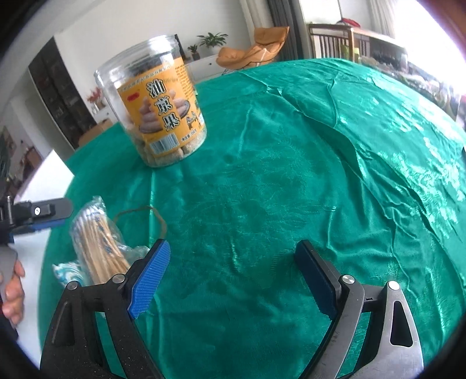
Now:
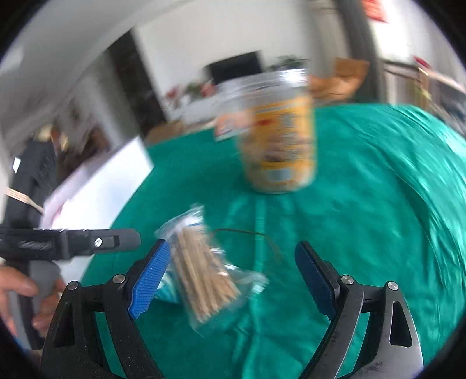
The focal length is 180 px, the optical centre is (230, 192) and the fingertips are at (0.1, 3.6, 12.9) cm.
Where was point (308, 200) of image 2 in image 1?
[199, 162]
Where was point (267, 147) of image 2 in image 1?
[143, 120]
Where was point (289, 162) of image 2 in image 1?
[168, 129]
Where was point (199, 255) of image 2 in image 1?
[96, 241]
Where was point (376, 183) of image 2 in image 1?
[279, 128]
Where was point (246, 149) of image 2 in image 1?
[130, 128]
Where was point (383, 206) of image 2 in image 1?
[289, 149]
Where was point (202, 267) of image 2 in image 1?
[99, 252]
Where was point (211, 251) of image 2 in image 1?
[106, 235]
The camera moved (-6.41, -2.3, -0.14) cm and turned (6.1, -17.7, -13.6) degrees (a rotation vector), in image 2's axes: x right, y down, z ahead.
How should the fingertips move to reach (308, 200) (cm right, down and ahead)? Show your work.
Same point in image 1: (199, 162)
Lens distortion: too large to triangulate
Depth: about 21.5 cm
Right of the camera: about 10.0 cm
Down from the camera: about 0.9 cm
From the fingertips = (right, down, depth) - fingertips = (10.0, 0.9, 21.5) - (0.1, 3.6, 12.9) = (9.9, -2.7, 8.6) cm
Is that point where the fingertips would close? no
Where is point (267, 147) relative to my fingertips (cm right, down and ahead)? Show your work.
Same point in image 1: (143, 120)
Lens distortion: too large to triangulate
Depth: about 19.6 cm
Right of the camera: about 4.2 cm
Down from the camera: about -5.1 cm
From the fingertips = (right, down, depth) - fingertips = (4.2, -5.1, 19.6) - (0.1, 3.6, 12.9) = (4.1, -8.7, 6.7) cm
Is that point where the fingertips would close? no
